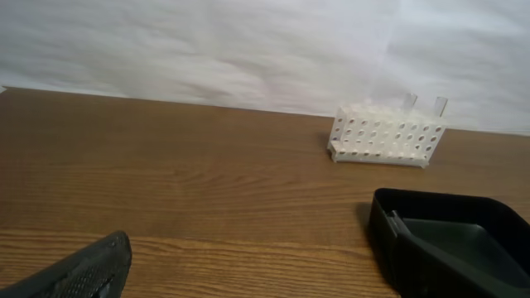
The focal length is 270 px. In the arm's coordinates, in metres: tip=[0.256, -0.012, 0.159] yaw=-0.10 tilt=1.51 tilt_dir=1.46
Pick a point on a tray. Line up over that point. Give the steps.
Tray: at (448, 236)
Going straight down, the gripper lands: below the image
Error right in the image ≈ 0.260 m
Error up in the image ≈ 0.184 m
Image right, in the arm's axes = (cos(yaw), sin(yaw)) = (cos(-0.10), sin(-0.10)) = (0.995, -0.100)
Image up, in the arm's axes = (-sin(yaw), cos(yaw)) = (0.100, 0.995)
Move = error right × image right + error up × image up = 0.260 × (0.995, -0.100) + 0.184 × (0.100, 0.995) = (0.277, 0.157) m
Goal = tip + move = (0.256, -0.012) + (0.277, 0.157) = (0.533, 0.145) m
Length of the move = √(0.277² + 0.157²) = 0.318 m
Already lined up (within 0.02 m)? 0.318 ≥ 0.02, so no
